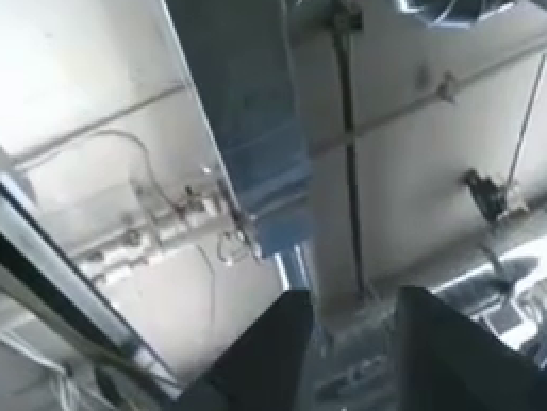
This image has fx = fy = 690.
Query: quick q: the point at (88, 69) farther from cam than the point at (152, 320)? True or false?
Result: False.
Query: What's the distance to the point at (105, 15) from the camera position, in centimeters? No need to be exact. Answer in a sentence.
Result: The point at (105, 15) sits about 231 cm away.
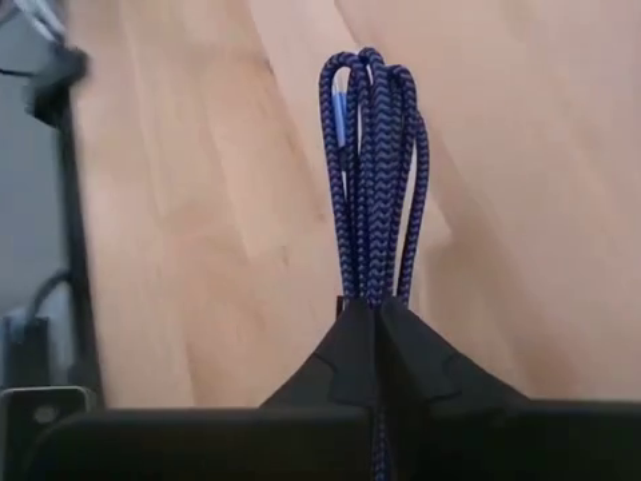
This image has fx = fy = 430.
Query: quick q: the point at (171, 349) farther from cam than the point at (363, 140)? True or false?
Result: True.
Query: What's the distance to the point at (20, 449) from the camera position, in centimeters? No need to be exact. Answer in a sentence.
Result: The point at (20, 449) sits about 18 cm away.
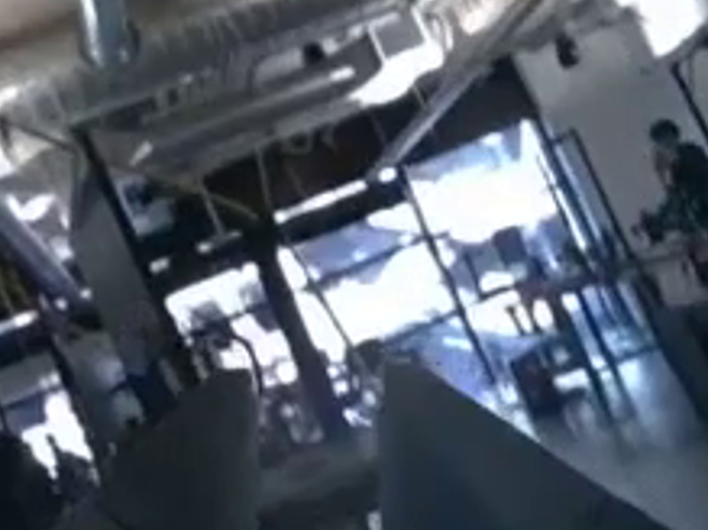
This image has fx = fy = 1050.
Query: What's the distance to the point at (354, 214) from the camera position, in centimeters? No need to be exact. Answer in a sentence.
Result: The point at (354, 214) sits about 506 cm away.
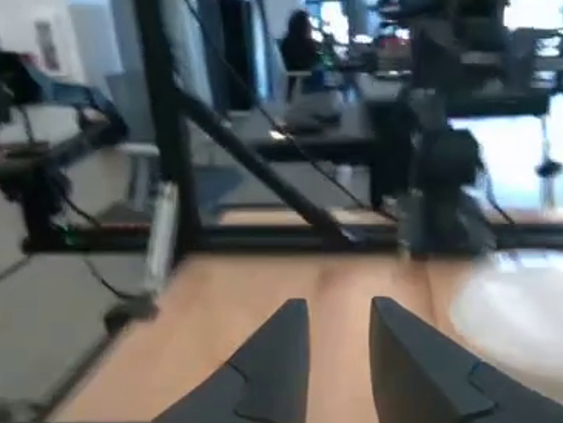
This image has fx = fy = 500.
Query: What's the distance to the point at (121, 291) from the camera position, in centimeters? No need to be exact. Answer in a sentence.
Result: The point at (121, 291) sits about 64 cm away.
